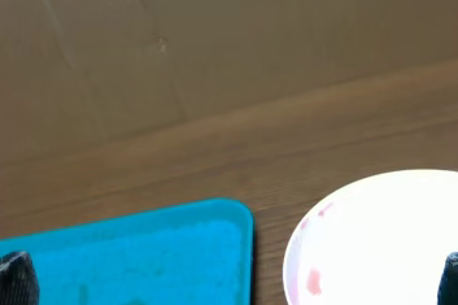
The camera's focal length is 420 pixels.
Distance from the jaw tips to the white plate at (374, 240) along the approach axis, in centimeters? 18.0 cm
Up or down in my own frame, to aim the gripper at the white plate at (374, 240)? Down
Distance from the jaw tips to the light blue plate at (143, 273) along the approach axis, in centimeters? 21.1 cm
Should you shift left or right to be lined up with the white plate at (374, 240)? Right
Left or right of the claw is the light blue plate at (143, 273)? Left
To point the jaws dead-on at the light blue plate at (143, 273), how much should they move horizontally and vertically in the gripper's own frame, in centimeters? 8.4 cm left, then 20.4 cm down
